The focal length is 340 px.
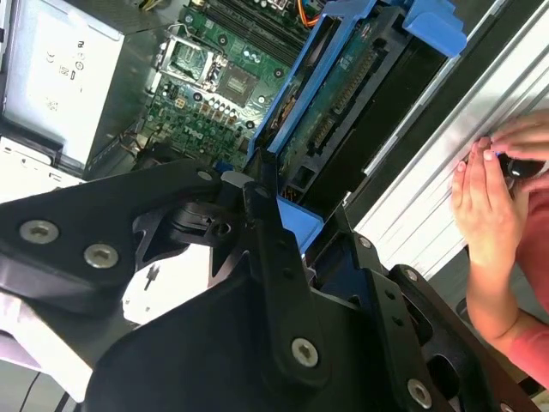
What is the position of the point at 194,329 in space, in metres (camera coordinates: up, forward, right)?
(-0.024, 0.066, -0.015)

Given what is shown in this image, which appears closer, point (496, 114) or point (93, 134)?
point (93, 134)

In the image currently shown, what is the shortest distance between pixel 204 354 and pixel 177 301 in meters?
0.632

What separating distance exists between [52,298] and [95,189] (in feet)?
0.093

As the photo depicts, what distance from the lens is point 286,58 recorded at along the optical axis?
15.90 inches

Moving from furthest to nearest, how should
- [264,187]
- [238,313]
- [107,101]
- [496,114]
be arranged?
1. [496,114]
2. [107,101]
3. [264,187]
4. [238,313]

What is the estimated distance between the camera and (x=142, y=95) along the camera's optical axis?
41.7 centimetres

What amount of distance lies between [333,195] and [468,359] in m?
0.068

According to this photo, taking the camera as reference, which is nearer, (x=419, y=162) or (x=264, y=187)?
(x=264, y=187)

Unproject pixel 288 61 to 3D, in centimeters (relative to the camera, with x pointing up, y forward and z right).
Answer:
(17.1, 40.5, 1.9)

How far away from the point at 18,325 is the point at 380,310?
0.256ft

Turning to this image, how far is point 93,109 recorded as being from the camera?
299mm

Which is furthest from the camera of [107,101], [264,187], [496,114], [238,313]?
[496,114]

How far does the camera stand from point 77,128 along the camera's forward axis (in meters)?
0.308

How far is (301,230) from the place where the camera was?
13.2cm

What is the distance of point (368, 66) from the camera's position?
0.110m

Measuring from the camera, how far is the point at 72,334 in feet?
0.200

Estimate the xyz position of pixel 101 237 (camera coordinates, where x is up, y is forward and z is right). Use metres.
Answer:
(-0.007, 0.070, -0.035)

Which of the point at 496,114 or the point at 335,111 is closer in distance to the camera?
the point at 335,111

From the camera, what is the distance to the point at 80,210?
0.073 meters

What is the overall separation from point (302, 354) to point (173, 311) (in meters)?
0.027

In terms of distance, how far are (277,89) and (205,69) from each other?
91 millimetres

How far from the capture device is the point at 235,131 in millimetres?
456
